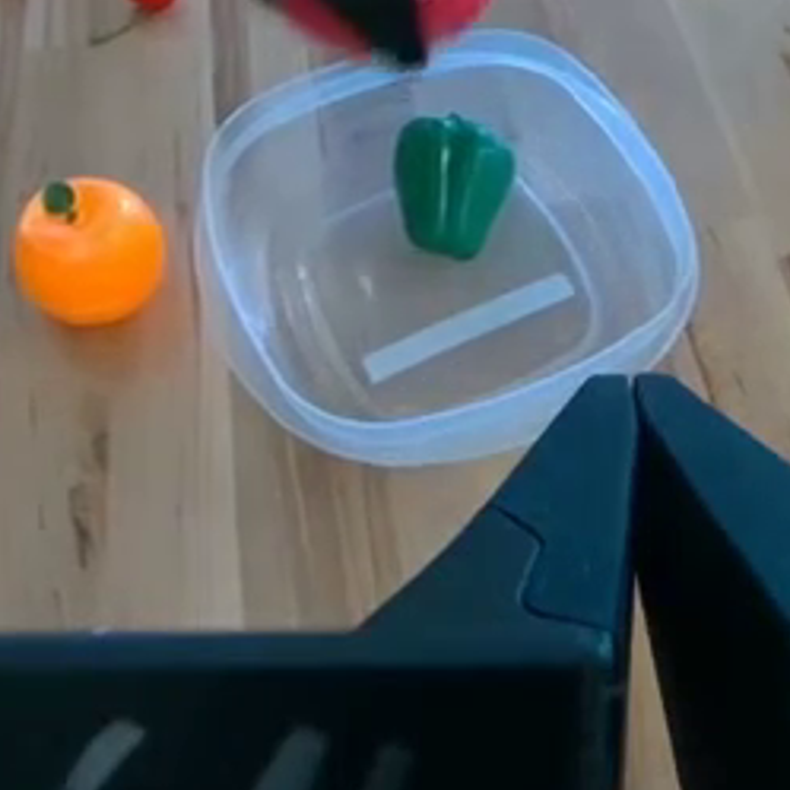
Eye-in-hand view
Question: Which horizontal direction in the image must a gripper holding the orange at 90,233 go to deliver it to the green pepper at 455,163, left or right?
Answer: right

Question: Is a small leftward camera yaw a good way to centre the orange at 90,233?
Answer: yes

